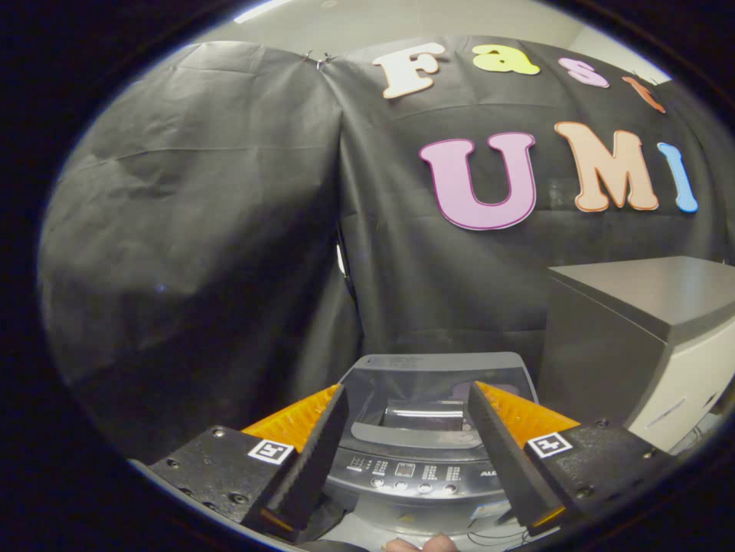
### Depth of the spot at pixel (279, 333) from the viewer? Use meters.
0.499

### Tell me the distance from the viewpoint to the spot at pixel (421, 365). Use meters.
0.474

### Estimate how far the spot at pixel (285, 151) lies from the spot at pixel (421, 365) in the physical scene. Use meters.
0.619

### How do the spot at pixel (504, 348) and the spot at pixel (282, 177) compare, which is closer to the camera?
spot at pixel (282, 177)

